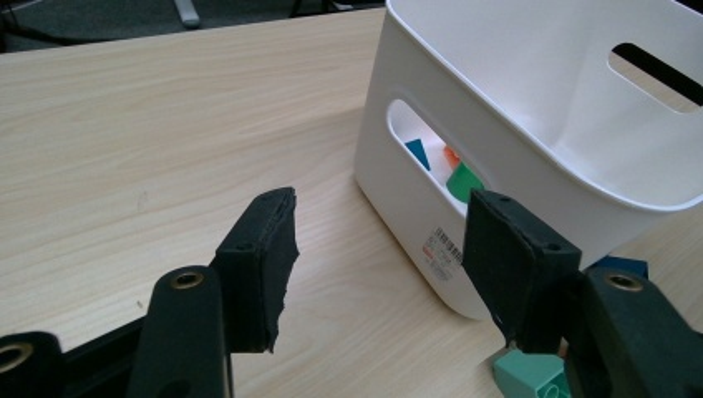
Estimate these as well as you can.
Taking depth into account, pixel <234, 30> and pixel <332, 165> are 9.0 inches apart.
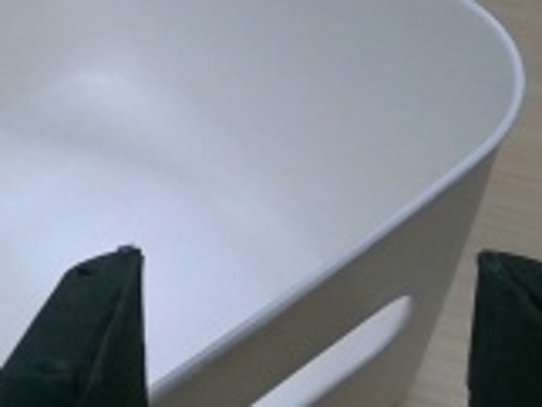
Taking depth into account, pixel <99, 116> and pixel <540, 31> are 9.4 inches apart.
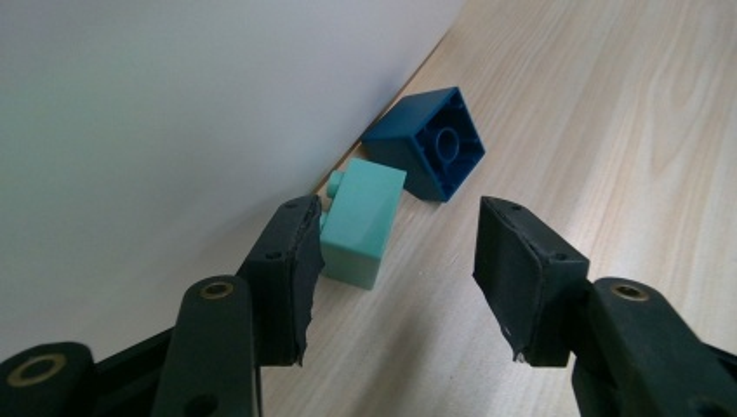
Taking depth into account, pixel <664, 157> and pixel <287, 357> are 7.4 inches apart.
